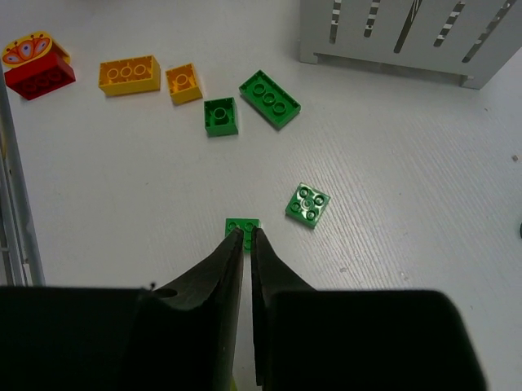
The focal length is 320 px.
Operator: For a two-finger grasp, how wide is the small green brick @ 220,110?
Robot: 3.2 cm
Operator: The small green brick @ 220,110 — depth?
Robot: 33.2 cm
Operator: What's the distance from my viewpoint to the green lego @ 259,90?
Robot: 34.5 cm
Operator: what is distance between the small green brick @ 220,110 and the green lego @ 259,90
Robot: 5.0 cm
